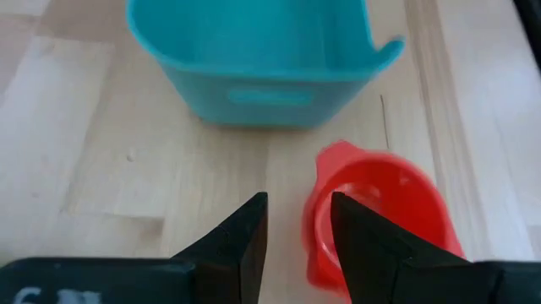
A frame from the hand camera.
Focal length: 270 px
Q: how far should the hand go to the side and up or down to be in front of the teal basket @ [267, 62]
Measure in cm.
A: Left by 1.4 centimetres and up by 5.2 centimetres.
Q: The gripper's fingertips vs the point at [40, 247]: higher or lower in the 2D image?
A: Higher.
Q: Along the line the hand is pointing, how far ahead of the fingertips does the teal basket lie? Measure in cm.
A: About 8.3 centimetres.
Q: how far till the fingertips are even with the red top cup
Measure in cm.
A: About 2.4 centimetres.
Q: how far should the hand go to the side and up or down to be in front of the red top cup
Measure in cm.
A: Right by 3.8 centimetres and up by 0.1 centimetres.
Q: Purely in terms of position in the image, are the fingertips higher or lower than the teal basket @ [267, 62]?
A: Lower.
